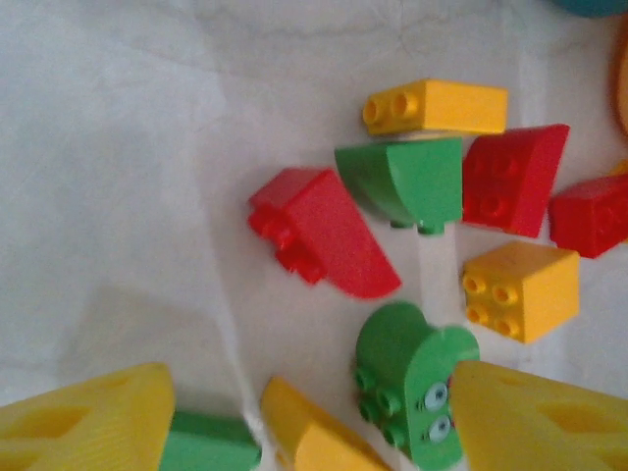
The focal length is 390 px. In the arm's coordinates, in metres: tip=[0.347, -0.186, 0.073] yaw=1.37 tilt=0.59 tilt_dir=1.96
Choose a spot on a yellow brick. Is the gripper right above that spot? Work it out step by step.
Yellow brick: at (314, 436)
Where the gripper would land: (240, 319)
Error right in the image ≈ 0.012 m
Error up in the image ≈ -0.031 m
Image right, in the arm's axes = (cos(yaw), sin(yaw)) = (cos(1.37), sin(1.37)) = (0.199, 0.980)
Image up, in the arm's axes = (-sin(yaw), cos(yaw)) = (-0.980, 0.199)
Move = error right * image right + error up * image up = 0.012 * (0.199, 0.980) + (-0.031) * (-0.980, 0.199) = (0.033, 0.006) m
Target = tip + move = (0.347, -0.186) + (0.033, 0.006) = (0.380, -0.180) m
Distance to move = sqrt(0.033^2 + 0.006^2) = 0.034 m
Lined up (within 0.02 m)? 0.034 >= 0.02, so no
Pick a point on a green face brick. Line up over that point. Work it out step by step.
Green face brick: at (402, 373)
Where the gripper would land: (240, 319)
Error right in the image ≈ 0.049 m
Error up in the image ≈ -0.020 m
Image right, in the arm's axes = (cos(yaw), sin(yaw)) = (cos(1.37), sin(1.37)) = (0.199, 0.980)
Image up, in the arm's axes = (-sin(yaw), cos(yaw)) = (-0.980, 0.199)
Move = error right * image right + error up * image up = 0.049 * (0.199, 0.980) + (-0.020) * (-0.980, 0.199) = (0.029, 0.044) m
Target = tip + move = (0.347, -0.186) + (0.029, 0.044) = (0.376, -0.142) m
Distance to move = sqrt(0.029^2 + 0.044^2) = 0.053 m
Lined up before the move (within 0.02 m)? 0.053 >= 0.02, so no
